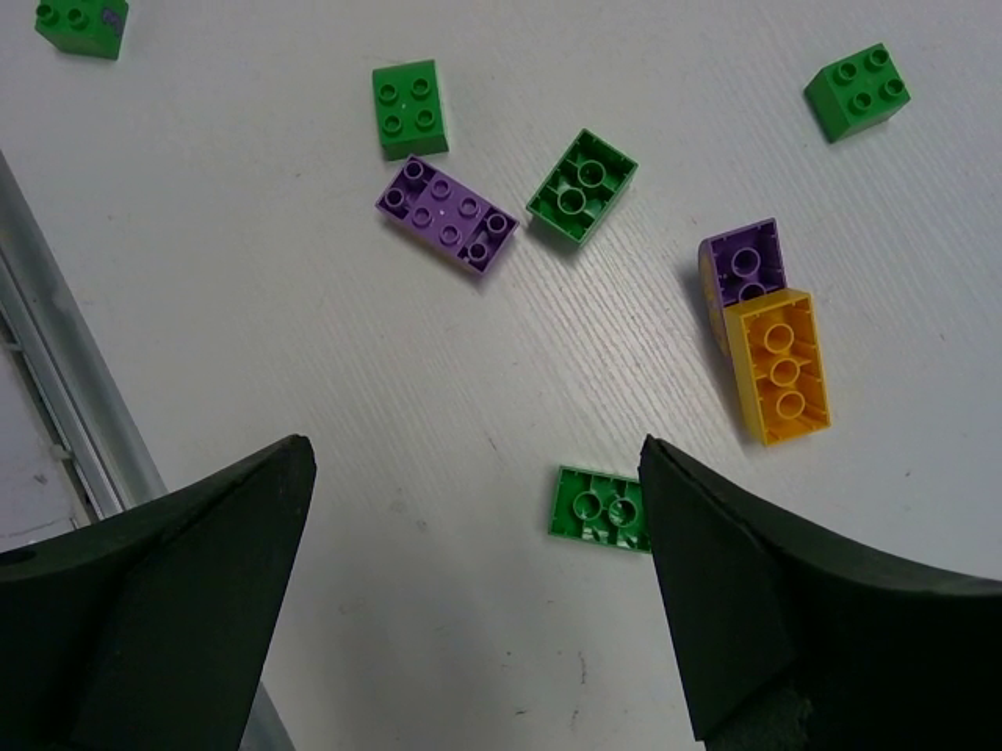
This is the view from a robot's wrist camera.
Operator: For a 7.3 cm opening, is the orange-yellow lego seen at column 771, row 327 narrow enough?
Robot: yes
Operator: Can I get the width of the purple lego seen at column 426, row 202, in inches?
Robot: ~1.2 in
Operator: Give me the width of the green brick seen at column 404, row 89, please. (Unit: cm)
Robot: ~3.2 cm
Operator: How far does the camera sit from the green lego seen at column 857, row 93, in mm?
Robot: ~284 mm
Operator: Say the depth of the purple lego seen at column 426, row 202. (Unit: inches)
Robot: ~11.6 in
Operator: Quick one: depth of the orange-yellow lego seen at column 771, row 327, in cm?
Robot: ~26.4 cm
